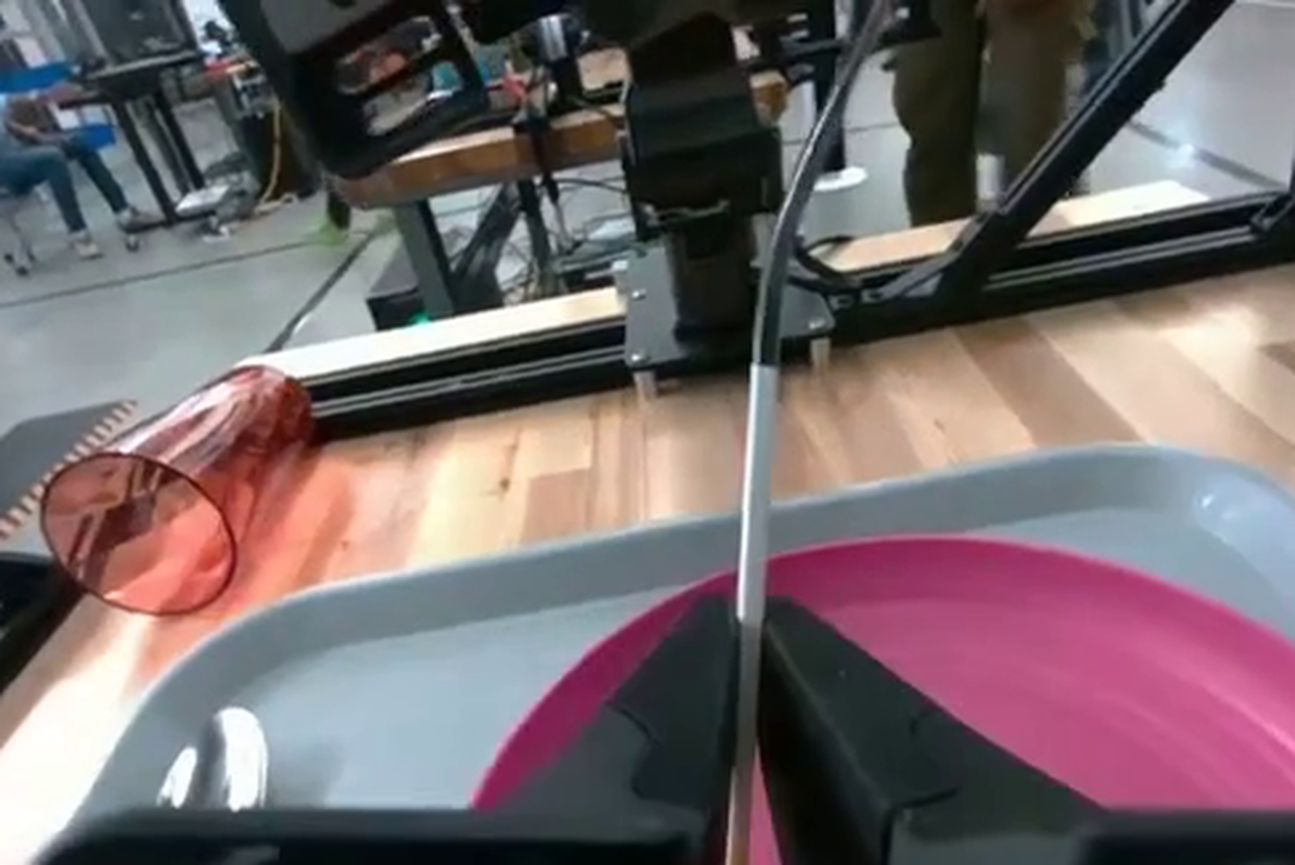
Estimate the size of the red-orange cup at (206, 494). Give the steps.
Physical span ≈ 14.5 cm
Endpoints: (69, 573), (310, 436)
Apparent span = √((310 − 69)² + (573 − 436)²) = 277 px
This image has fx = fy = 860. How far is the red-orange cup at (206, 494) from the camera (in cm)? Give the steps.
Distance from the camera = focal length × physical span ÷ apparent span = 860 × 14.5 ÷ 277 = 45.0 cm
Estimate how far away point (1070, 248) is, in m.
0.531
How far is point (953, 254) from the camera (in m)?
0.506
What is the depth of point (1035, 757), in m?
0.254
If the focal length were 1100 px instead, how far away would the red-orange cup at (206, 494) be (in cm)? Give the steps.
Distance from the camera = focal length × physical span ÷ apparent span = 1100 × 14.5 ÷ 277 = 57.6 cm
